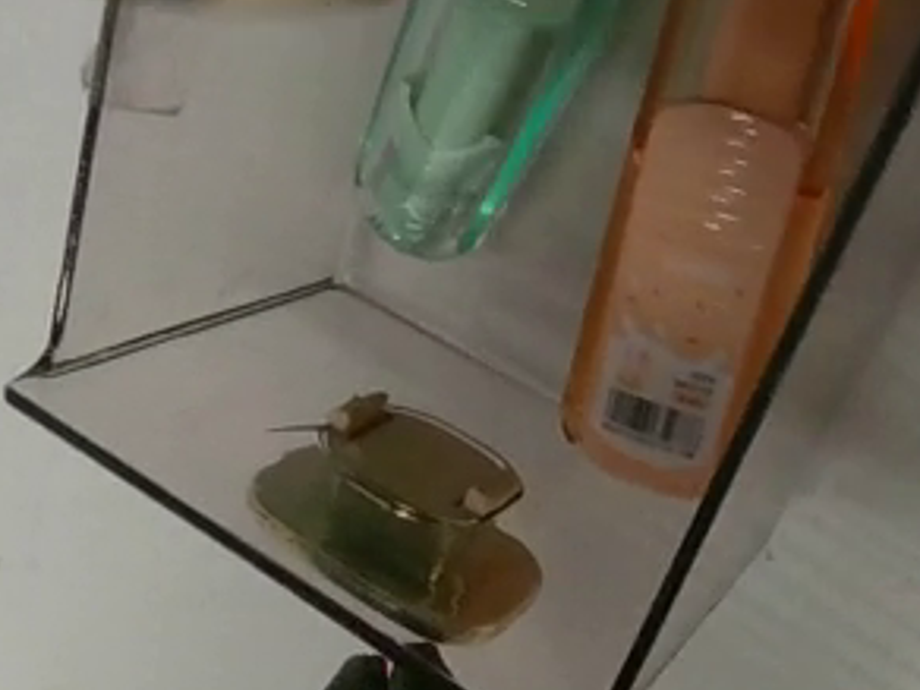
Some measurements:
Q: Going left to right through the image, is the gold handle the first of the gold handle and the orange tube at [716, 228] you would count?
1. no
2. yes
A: 2. yes
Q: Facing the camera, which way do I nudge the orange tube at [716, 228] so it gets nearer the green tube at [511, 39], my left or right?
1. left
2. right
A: 2. right
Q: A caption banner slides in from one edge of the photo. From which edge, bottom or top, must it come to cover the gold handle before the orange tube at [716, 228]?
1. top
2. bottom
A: 2. bottom
